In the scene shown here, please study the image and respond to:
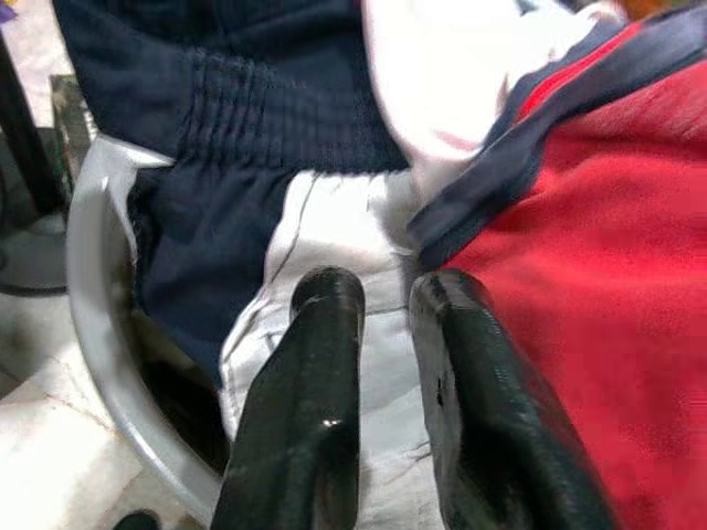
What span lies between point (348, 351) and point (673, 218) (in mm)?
99

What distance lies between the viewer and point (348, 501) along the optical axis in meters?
0.063

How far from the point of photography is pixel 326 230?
15.7cm

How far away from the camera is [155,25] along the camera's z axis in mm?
139

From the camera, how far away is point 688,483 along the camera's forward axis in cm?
8.7

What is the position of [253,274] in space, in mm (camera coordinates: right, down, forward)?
(-35, 3, 155)

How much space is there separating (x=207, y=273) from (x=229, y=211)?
22 mm

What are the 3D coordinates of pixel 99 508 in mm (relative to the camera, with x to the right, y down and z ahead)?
(-367, 351, 642)

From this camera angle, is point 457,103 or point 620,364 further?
point 457,103

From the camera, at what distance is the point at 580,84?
5.33 inches

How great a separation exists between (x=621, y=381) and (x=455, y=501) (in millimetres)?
61

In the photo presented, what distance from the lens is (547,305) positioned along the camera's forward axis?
117mm

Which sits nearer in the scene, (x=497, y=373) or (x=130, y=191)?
(x=497, y=373)

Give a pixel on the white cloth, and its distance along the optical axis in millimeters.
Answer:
(330, 239), 156 millimeters

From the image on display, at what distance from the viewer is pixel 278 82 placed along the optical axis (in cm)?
15.0

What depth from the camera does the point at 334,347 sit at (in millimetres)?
68

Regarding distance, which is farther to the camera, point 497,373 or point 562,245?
point 562,245
